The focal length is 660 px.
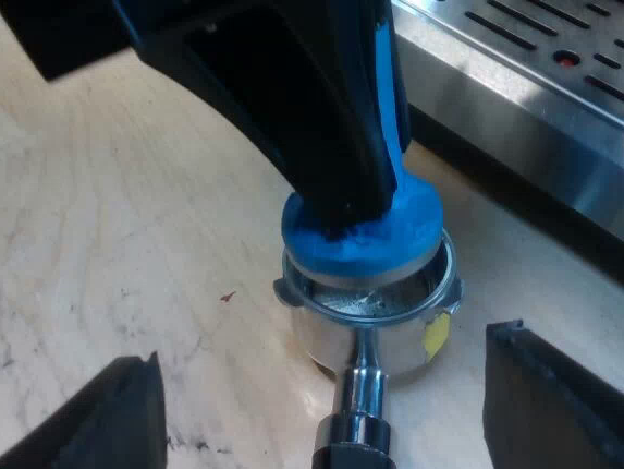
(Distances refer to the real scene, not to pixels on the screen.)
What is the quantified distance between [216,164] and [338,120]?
158 mm

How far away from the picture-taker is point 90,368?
24.3 centimetres

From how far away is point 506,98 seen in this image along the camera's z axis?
0.870 ft

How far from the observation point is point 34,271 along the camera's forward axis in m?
0.271

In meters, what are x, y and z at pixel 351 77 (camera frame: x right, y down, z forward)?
(0.009, -0.036, 0.153)

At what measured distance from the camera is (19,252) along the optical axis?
27.7cm

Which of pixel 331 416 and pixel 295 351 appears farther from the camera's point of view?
pixel 295 351

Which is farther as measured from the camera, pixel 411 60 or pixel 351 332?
pixel 411 60

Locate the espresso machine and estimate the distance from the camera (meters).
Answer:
(533, 172), 0.269 meters

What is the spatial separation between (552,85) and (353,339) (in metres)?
0.132

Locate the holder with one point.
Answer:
[331,341]

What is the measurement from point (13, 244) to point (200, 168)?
86mm

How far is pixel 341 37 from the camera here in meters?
0.144

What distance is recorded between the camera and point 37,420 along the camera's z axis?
0.752ft

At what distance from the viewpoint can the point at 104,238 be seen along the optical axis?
282mm

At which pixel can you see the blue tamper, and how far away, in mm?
(402, 227), 191 mm

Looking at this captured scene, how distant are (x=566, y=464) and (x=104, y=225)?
238 mm

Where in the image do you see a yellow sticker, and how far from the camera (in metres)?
[436, 336], 0.225 metres

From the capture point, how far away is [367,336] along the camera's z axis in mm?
210

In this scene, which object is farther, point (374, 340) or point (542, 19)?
point (542, 19)

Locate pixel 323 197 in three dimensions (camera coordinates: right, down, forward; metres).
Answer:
(0.003, -0.010, 0.182)
